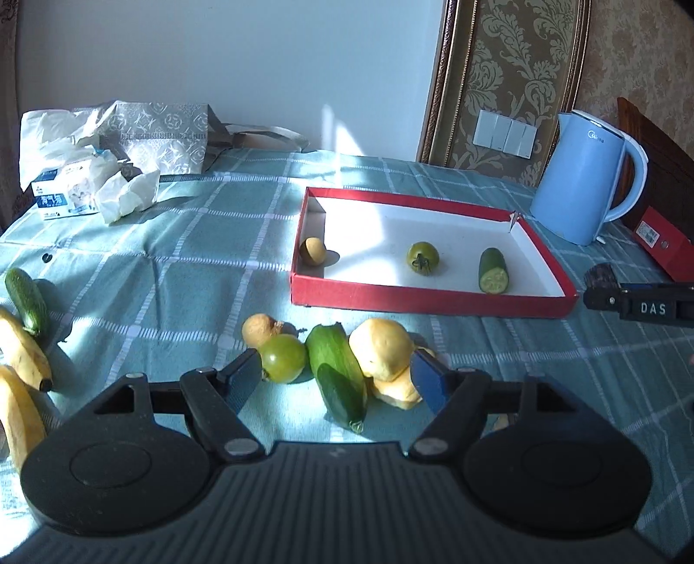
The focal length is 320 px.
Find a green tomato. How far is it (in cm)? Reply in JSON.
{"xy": [283, 353], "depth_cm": 21.0}
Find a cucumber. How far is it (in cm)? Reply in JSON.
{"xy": [492, 265], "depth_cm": 31.2}
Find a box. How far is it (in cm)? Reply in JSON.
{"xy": [367, 231], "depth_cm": 38.9}
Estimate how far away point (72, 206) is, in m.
0.352
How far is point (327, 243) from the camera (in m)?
0.360
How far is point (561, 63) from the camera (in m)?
0.519
